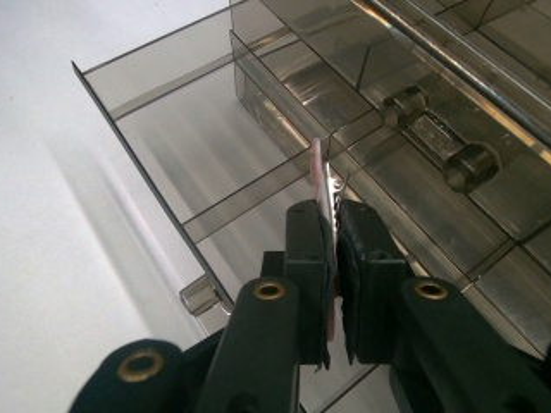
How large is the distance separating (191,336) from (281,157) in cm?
10.0

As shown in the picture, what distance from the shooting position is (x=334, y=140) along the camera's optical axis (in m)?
0.154

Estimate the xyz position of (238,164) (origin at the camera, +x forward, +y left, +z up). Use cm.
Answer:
(20.0, 1.9, 2.2)

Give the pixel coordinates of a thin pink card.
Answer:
[317,184]

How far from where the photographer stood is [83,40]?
9.61 inches

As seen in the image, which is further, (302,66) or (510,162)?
(302,66)

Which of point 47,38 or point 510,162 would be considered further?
point 47,38

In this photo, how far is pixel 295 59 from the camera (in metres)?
0.151

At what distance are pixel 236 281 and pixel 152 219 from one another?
5.2 centimetres

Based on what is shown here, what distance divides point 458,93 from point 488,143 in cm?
1.5

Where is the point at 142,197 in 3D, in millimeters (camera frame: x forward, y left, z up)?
(189, 66, 5)

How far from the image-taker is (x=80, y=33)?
24.8cm

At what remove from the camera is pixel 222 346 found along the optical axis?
0.057 meters

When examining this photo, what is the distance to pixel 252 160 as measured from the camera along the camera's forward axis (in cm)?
20.1

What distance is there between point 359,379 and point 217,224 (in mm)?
93

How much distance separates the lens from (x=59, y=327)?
15.8 centimetres

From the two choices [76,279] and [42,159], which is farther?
[42,159]

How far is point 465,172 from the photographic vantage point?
9.4 cm
